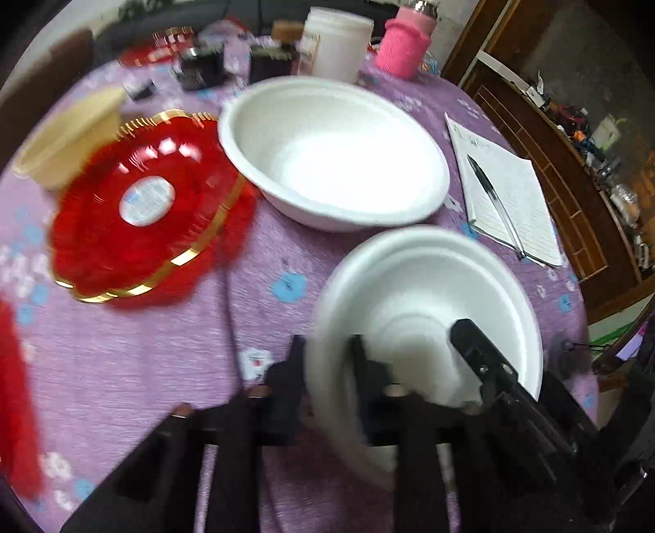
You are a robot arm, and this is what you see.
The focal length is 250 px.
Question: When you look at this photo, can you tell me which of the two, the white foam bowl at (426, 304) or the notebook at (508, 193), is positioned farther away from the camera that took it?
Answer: That would be the notebook.

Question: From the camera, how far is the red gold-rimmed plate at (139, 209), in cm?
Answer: Roughly 14.0 centimeters.

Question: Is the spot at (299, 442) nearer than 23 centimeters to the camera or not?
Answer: yep

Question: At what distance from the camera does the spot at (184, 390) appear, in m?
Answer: About 0.108 meters from the camera.

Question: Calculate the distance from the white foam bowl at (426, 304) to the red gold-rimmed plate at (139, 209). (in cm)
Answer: That's roughly 20.7 centimeters.

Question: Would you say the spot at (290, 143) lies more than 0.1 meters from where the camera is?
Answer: yep

